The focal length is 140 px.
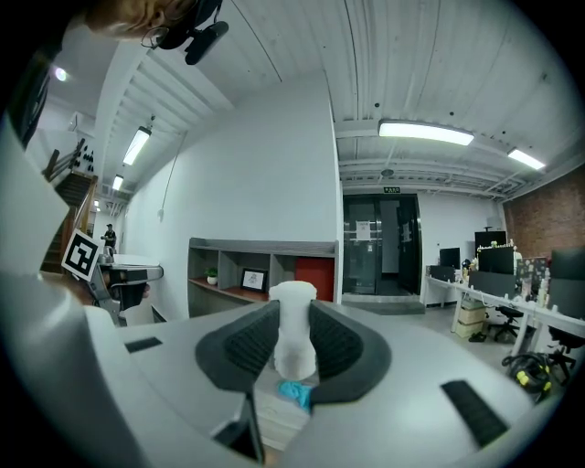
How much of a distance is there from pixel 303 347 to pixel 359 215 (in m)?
3.467

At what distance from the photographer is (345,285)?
3.064 meters

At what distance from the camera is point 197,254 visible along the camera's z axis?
82.2 cm

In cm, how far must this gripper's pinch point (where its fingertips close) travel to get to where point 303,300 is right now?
1.4

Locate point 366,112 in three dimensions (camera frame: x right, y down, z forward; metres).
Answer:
(0.877, -1.502, 1.269)

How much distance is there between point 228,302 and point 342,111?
2245mm

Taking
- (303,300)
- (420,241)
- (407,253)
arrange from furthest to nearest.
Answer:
(407,253) > (420,241) > (303,300)

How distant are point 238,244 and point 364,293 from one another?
3209mm

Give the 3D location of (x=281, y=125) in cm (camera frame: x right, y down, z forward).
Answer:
(-10.1, -77.0, 83.1)

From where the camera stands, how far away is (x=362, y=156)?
6.825 ft

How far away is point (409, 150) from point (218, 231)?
9.335 ft

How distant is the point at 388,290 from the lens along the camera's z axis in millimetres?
2949

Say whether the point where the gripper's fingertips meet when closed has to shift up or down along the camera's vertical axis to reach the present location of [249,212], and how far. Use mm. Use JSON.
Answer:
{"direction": "up", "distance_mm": 181}

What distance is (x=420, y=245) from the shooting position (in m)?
2.481

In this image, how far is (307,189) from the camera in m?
0.701

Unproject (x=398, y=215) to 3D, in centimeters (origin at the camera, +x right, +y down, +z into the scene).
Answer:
(263.8, -48.0, 305.3)

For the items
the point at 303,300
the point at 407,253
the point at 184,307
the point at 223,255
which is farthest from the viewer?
the point at 407,253

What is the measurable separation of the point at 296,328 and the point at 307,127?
3.339 ft

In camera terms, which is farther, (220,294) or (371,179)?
(371,179)

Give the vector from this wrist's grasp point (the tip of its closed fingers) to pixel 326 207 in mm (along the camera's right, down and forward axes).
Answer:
(157, -180, 552)

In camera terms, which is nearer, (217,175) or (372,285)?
(217,175)

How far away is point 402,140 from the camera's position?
5.001 ft

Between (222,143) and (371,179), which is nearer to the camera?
(222,143)

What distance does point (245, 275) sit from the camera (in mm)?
727

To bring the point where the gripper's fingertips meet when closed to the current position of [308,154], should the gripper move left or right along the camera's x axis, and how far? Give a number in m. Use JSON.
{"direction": "right", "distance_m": 0.078}

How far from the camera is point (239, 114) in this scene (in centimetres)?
105.0

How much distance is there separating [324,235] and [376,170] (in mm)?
2323
